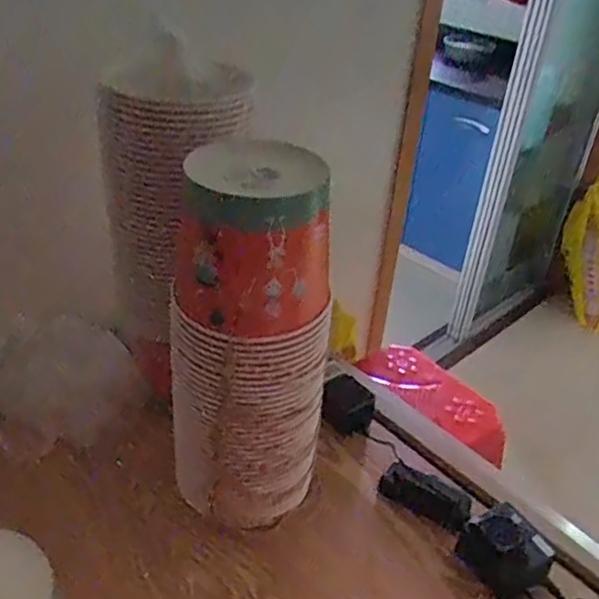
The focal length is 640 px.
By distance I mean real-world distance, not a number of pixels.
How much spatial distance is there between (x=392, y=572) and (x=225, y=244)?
0.41 meters

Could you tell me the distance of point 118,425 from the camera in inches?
31.51

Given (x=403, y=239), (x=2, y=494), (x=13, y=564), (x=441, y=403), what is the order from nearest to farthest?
1. (x=13, y=564)
2. (x=2, y=494)
3. (x=441, y=403)
4. (x=403, y=239)

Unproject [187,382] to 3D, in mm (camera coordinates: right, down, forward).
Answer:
(-114, 84, 651)

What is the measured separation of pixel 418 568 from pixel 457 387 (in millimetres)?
545

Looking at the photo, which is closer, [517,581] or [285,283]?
[285,283]

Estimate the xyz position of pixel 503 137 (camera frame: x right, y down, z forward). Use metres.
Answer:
(0.746, -0.593, 2.346)

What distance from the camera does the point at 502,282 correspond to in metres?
2.40

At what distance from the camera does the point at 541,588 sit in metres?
0.66

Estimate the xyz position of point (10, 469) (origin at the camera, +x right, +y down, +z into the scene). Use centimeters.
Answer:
(-33.8, 19.9, 75.1)

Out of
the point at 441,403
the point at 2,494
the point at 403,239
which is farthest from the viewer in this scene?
the point at 403,239

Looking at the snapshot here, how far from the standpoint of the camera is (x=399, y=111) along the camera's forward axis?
55.65 inches

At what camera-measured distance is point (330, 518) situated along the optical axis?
0.74 meters

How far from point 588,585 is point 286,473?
1.141 ft

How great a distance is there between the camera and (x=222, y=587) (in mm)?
660

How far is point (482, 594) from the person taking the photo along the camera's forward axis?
670mm

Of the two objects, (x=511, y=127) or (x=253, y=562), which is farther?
(x=511, y=127)

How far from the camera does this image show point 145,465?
78.0 cm

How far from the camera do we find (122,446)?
78.9cm

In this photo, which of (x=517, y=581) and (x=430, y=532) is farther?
(x=430, y=532)

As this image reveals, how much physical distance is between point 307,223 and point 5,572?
1.208 ft

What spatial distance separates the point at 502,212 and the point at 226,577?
6.058 feet

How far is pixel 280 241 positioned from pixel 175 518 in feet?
1.22
